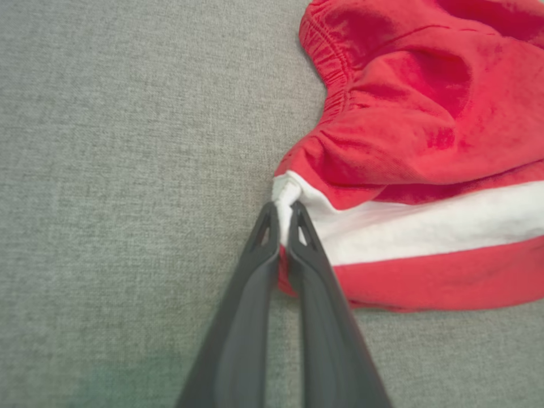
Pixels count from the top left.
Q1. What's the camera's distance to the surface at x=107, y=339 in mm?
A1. 88

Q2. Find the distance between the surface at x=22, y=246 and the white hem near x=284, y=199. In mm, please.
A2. 91

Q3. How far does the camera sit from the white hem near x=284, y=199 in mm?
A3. 110

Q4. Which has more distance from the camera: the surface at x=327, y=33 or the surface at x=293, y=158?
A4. surface at x=327, y=33

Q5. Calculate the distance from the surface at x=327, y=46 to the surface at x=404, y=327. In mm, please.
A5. 157

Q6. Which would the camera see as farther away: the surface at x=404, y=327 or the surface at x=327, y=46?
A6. surface at x=327, y=46

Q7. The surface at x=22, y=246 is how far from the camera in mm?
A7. 89

